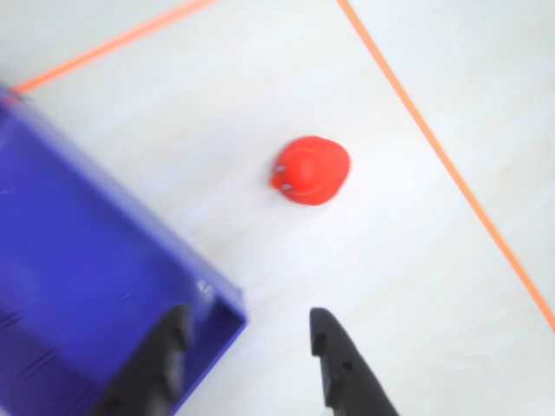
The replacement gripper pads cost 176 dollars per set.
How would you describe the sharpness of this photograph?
The photograph is noticeably blurry, with soft edges throughout.
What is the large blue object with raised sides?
It appears to be an open blue box or tray.
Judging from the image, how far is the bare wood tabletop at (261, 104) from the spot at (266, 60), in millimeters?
35 millimetres
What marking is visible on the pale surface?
Thin orange lines
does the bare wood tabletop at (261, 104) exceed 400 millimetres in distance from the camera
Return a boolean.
false
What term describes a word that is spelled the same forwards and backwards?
Such a word is called a palindrome.
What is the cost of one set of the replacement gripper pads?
One set of the replacement gripper pads costs 176 dollars.
